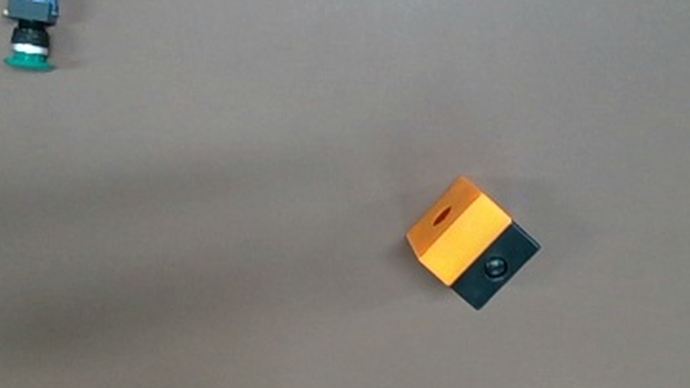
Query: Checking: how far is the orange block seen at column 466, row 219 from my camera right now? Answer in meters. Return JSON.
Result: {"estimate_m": 0.563}
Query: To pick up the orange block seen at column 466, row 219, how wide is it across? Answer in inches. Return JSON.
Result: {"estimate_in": 2.7}
